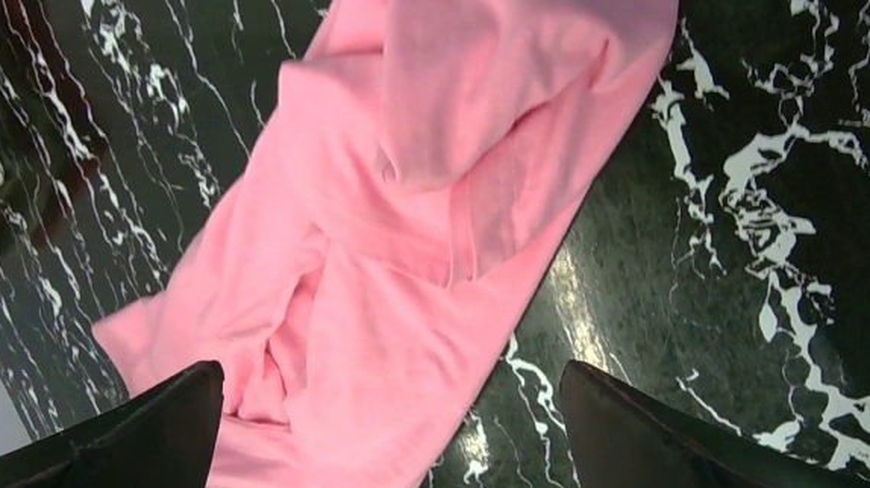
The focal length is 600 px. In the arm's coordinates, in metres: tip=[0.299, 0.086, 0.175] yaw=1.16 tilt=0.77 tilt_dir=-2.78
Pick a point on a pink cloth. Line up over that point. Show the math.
Pink cloth: pixel (476, 71)
Spot straight below the gripper: (591, 239)
Gap right in the image ≈ -0.037 m
Gap up in the image ≈ 0.073 m
Image right, in the arm's axes = (cos(yaw), sin(yaw)) = (cos(1.16), sin(1.16)) = (0.399, 0.917)
Image up, in the arm's axes = (-sin(yaw), cos(yaw)) = (-0.917, 0.399)
Move = gap right · image right + gap up · image up = -0.037 · (0.399, 0.917) + 0.073 · (-0.917, 0.399) = (-0.082, -0.005) m
New position = tip + move = (0.299, 0.086) + (-0.082, -0.005) = (0.217, 0.081) m
Distance to move = √((-0.082)² + (-0.005)²) = 0.082 m
Lined up to begin with (within 0.02 m)? 0.082 ≥ 0.02, so no
